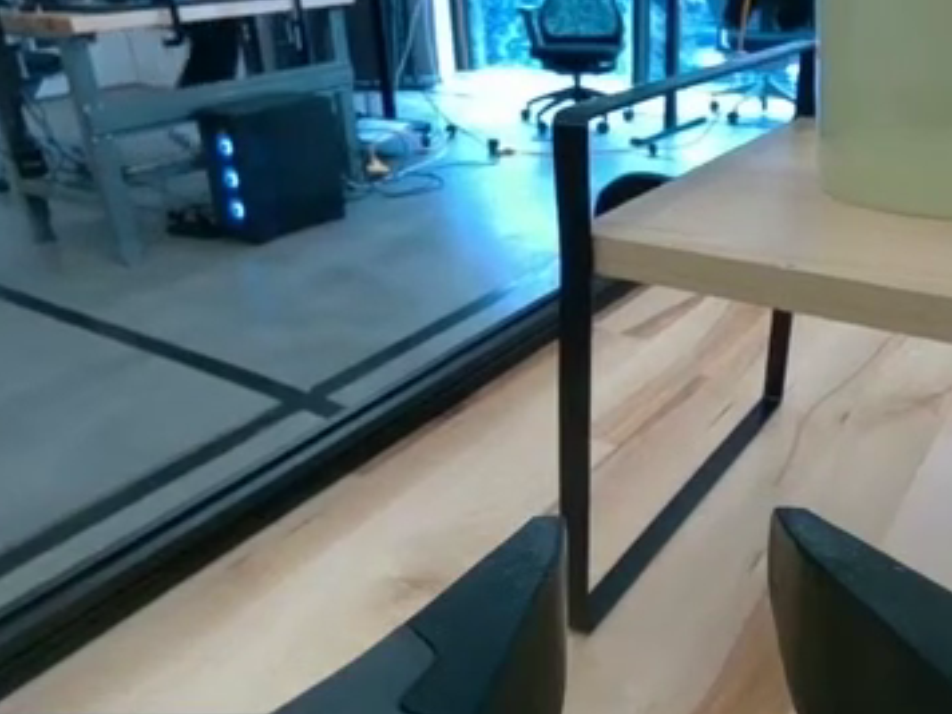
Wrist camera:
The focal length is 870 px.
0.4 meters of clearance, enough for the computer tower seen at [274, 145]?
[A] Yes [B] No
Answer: B
